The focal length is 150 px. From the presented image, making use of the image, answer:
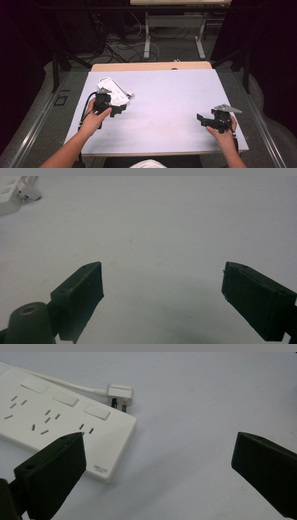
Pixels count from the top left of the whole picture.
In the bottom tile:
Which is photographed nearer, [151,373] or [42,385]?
[42,385]

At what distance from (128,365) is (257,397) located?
25.7cm

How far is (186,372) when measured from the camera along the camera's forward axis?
291 millimetres

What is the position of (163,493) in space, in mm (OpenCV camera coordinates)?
(18, 68, 180)

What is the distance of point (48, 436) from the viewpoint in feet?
0.541

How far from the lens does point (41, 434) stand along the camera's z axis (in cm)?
16.5

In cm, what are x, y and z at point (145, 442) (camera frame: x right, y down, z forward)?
(-0.4, 0.9, 20.7)

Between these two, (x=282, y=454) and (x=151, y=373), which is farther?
(x=151, y=373)

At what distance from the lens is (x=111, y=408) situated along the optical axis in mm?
195

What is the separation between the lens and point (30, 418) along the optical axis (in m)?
0.171

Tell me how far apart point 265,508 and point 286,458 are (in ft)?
0.579

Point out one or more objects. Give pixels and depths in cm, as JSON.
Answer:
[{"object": "plug", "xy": [120, 392], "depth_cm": 19.9}]

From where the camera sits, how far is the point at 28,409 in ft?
0.575

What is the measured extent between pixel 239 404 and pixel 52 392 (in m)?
0.300

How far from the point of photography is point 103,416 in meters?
0.184

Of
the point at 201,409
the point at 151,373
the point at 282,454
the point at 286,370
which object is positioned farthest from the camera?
the point at 286,370

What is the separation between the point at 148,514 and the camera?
0.548 ft

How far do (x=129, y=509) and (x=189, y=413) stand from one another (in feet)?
0.539
